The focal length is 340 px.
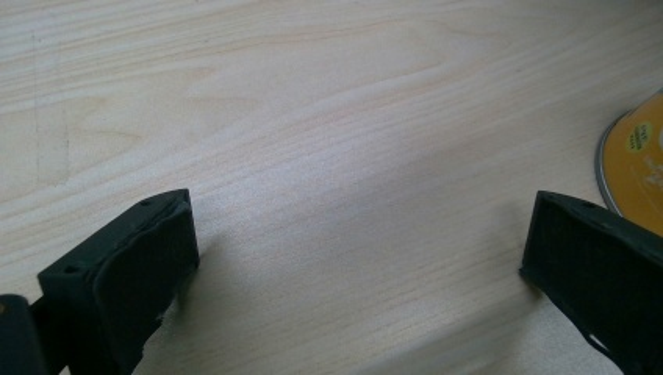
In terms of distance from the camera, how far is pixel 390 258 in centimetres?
10.2

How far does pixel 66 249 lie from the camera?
0.101 meters

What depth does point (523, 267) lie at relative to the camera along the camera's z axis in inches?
3.94

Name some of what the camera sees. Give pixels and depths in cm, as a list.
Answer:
- yellow-lidded chip can (635,160): 10.4 cm

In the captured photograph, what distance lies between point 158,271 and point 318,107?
3.07 inches

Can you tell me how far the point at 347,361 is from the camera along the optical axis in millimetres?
90

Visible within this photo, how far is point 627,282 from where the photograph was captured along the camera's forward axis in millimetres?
62

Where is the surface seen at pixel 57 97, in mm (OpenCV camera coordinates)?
(-101, -33, 124)

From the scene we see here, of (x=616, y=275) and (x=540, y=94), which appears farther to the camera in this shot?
(x=540, y=94)

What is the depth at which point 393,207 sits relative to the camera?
0.356 feet

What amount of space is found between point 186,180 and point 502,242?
102 mm

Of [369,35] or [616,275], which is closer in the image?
[616,275]

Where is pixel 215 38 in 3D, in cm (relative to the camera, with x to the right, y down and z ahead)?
(-4.8, -6.1, 13.8)

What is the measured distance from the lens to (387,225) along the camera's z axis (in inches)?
4.17

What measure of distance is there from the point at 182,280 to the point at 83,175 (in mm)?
61

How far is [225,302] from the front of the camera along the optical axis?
9.6 cm

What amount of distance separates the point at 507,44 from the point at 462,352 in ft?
0.394

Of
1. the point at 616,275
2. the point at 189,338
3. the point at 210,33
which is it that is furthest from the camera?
the point at 210,33
